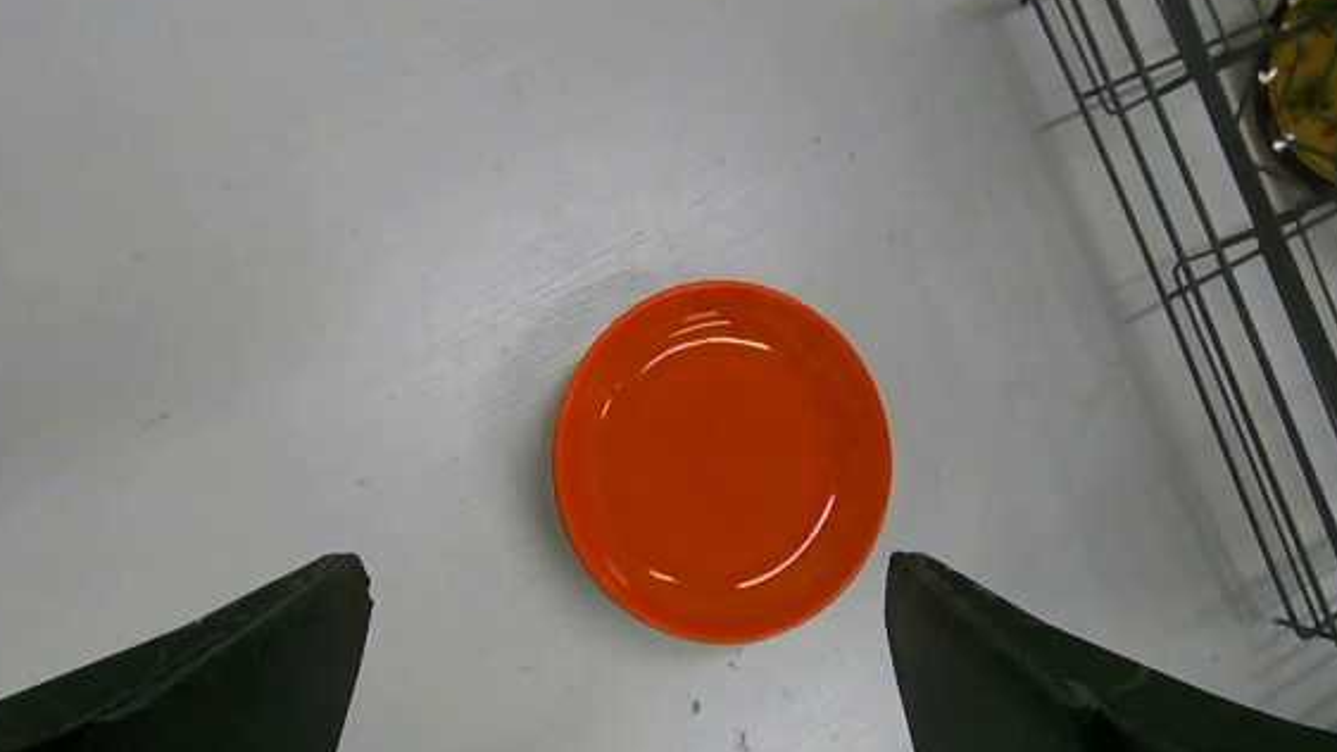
What's the depth of the dish rack at [1281, 284] in this frame?
A) 208 millimeters
B) 384 millimeters
B
What's the depth of the orange plate at [722, 434] in this frame?
A) 191 millimeters
B) 588 millimeters
C) 278 millimeters
D) 405 millimeters
D
What's the straight distance from the orange plate at [722, 434] over to the dish rack at [1281, 284]?
A) 69 millimeters
B) 241 millimeters
C) 37 millimeters
D) 129 millimeters
B
the orange plate at [722, 434] how wide
A) 149 millimeters
B) 303 millimeters
A
